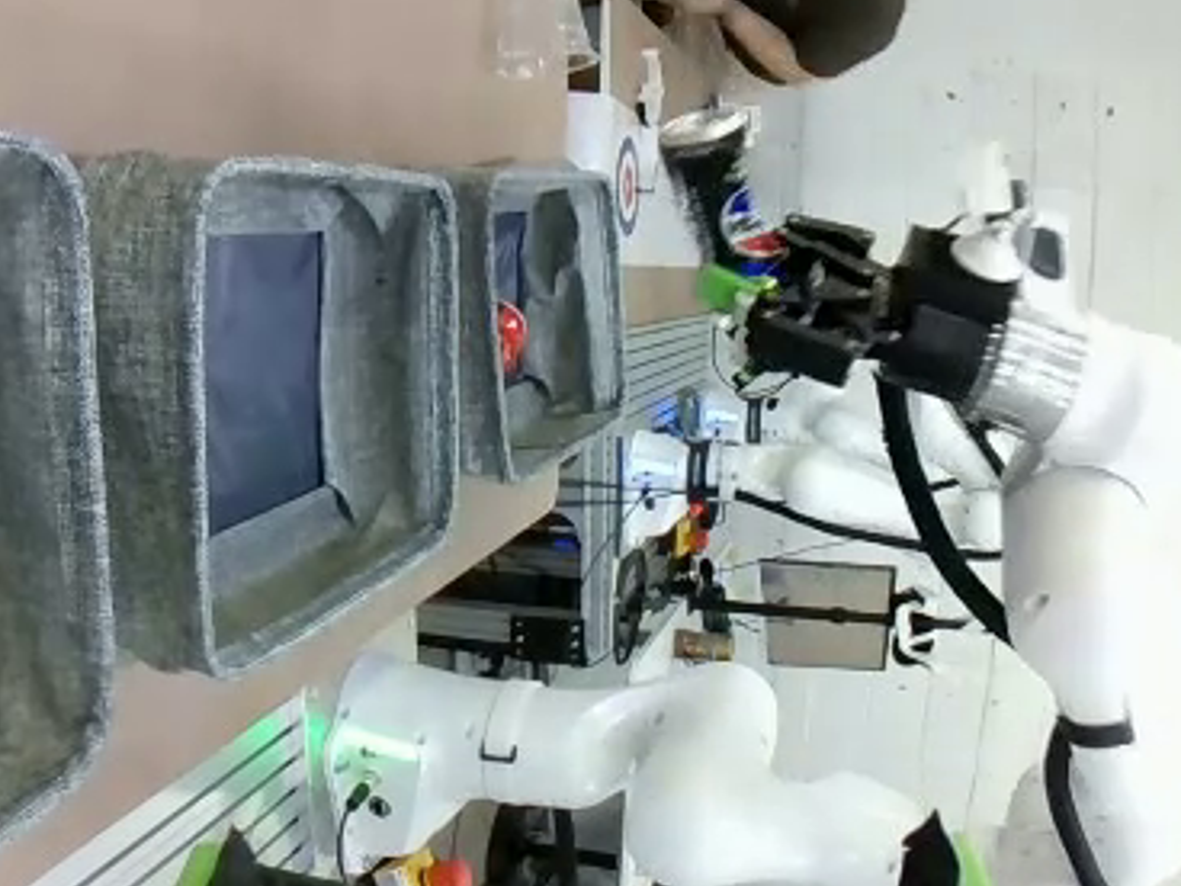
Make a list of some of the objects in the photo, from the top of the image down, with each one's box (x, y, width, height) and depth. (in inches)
1. gray fabric bin: [80, 154, 379, 523]; 25.1 in
2. gray fabric bin: [446, 167, 177, 315]; 39.0 in

